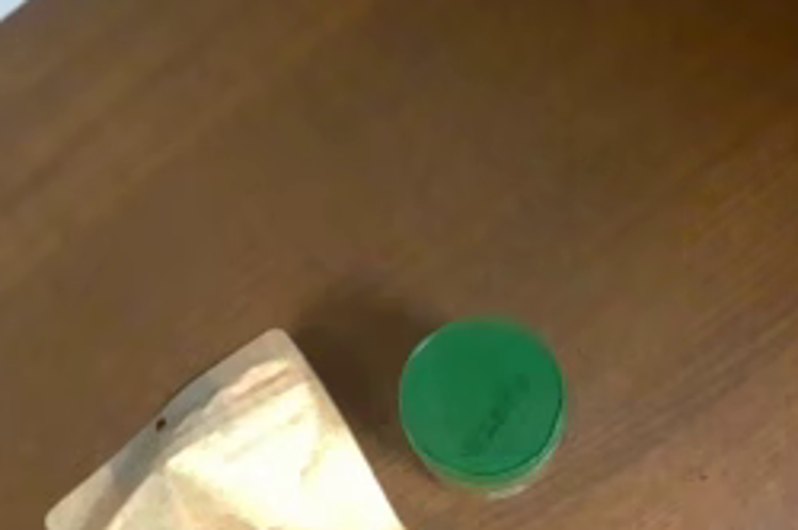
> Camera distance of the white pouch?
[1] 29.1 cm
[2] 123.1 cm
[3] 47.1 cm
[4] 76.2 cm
[3]
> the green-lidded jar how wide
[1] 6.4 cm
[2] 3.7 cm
[1]
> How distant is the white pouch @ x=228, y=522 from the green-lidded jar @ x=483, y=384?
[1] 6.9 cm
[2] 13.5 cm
[2]
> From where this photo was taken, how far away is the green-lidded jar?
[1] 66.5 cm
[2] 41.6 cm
[2]
